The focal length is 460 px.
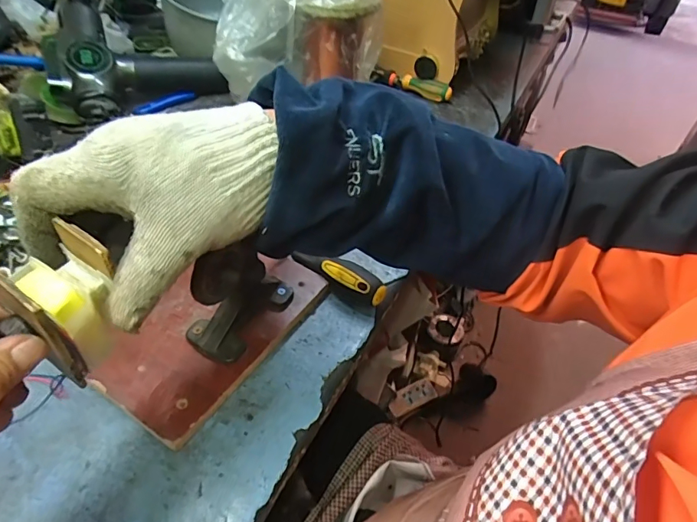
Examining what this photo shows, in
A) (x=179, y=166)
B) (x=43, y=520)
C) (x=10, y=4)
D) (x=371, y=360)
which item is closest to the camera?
(x=179, y=166)

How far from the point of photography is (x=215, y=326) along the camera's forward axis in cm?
39.4

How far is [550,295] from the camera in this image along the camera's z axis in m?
0.340

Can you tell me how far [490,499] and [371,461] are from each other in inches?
16.30

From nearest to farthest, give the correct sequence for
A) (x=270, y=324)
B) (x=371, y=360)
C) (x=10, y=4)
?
(x=270, y=324) < (x=10, y=4) < (x=371, y=360)

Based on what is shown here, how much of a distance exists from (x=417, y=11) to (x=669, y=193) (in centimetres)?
53.2

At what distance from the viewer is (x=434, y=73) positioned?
75.6 centimetres

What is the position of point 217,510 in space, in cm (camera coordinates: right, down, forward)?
(-9.1, 17.4, 32.3)

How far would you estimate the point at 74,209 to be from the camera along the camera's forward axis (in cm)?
23.5

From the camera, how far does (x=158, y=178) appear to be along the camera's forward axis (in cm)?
22.5

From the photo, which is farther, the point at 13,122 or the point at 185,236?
the point at 13,122

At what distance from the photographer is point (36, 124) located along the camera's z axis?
0.509 metres

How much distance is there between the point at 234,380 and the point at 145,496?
0.101 metres

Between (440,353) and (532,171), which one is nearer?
(532,171)

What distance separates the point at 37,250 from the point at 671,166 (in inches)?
14.67

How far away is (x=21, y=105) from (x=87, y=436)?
36.8cm

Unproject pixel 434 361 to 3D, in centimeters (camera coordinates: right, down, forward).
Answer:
(24.2, 28.3, 129.8)

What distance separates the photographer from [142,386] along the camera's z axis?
0.369 meters

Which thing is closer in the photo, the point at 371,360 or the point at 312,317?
the point at 312,317

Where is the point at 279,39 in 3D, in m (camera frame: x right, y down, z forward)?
(-0.101, -0.322, 0.670)

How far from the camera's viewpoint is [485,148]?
315 mm

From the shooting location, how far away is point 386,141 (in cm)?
26.7

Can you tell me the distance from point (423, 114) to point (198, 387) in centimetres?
26.9
